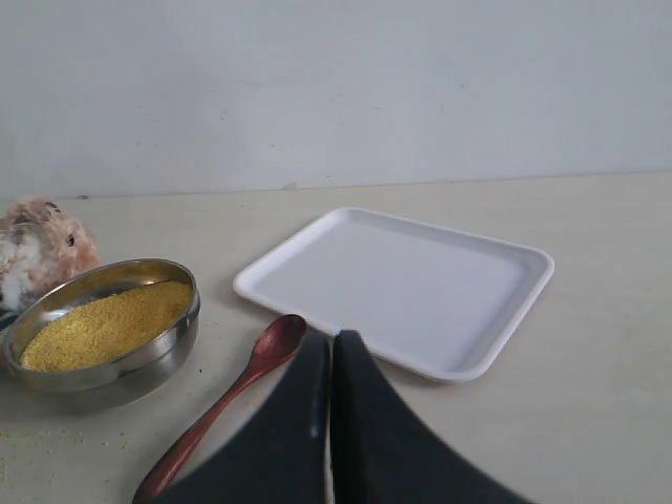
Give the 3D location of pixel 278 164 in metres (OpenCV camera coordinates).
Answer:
(-0.074, -0.089, 0.703)

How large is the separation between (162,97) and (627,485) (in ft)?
2.092

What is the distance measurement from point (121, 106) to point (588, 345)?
623 millimetres

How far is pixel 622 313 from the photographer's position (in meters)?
0.413

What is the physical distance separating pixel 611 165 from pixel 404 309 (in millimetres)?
351

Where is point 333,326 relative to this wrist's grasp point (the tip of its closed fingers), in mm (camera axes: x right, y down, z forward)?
(0, 49, 315)

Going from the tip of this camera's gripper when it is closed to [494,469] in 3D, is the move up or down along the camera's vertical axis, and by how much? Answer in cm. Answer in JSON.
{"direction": "down", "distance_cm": 10.9}

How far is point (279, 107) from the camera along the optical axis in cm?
66.1

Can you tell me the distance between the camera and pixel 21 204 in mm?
494

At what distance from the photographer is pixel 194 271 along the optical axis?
0.554 m

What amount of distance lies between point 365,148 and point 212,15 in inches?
9.55

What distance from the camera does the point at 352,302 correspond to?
1.530 feet

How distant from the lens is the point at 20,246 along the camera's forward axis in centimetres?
47.6

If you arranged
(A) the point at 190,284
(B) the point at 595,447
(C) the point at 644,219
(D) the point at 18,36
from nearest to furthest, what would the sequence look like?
(B) the point at 595,447 < (A) the point at 190,284 < (C) the point at 644,219 < (D) the point at 18,36

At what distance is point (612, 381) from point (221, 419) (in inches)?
10.63

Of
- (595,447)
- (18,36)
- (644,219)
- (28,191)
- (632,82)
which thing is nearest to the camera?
(595,447)

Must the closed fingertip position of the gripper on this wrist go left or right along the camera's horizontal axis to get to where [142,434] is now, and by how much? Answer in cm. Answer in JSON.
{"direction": "left", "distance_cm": 13.3}

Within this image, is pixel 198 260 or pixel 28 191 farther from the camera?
pixel 28 191

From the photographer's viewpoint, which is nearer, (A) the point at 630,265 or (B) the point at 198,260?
(A) the point at 630,265

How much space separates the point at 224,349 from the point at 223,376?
0.033m

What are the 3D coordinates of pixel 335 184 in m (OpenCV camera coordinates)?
(0.003, -0.062, 0.703)

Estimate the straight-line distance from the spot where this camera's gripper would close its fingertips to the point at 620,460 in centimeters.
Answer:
26.7

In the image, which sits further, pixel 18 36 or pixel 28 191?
pixel 28 191

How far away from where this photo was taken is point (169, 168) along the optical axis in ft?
2.426

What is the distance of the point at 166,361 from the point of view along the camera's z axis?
0.380m

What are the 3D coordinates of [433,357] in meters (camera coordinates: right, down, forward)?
(0.075, 0.097, 0.393)

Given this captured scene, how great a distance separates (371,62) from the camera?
610mm
